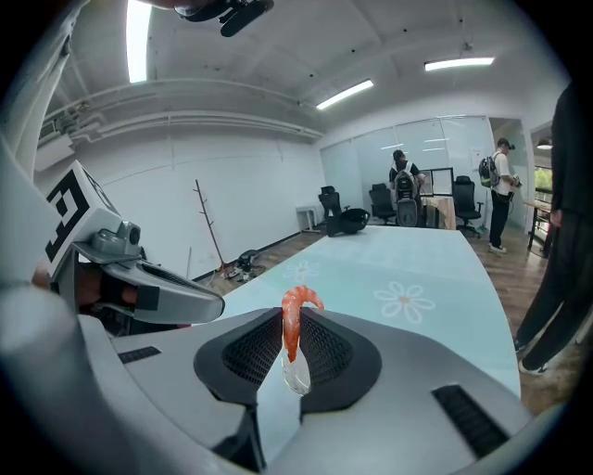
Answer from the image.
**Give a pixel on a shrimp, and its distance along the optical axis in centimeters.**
x=292, y=321, 10 centimeters

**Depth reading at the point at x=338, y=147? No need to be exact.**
Depth: 339 centimeters.

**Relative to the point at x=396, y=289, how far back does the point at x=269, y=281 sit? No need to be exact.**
Close to 20 centimeters.

